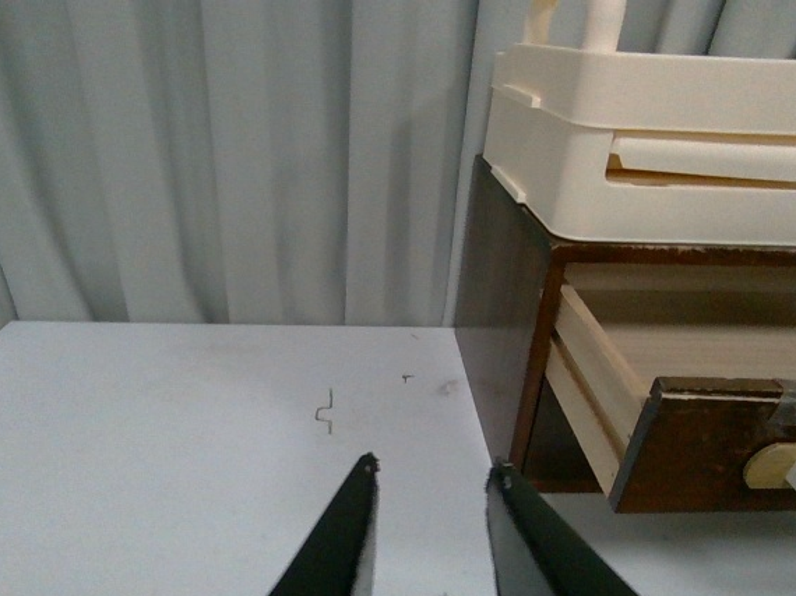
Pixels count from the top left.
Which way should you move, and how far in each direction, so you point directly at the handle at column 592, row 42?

Right by 118 mm; up by 60 mm

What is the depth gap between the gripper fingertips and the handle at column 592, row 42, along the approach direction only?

282 mm

